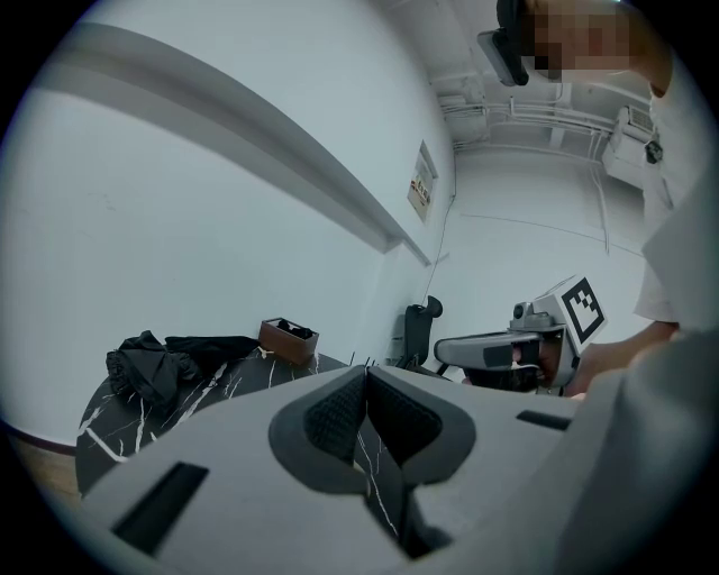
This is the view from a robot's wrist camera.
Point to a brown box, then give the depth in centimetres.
x=287, y=338, 56.5 centimetres
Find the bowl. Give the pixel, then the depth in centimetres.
no bowl in this image
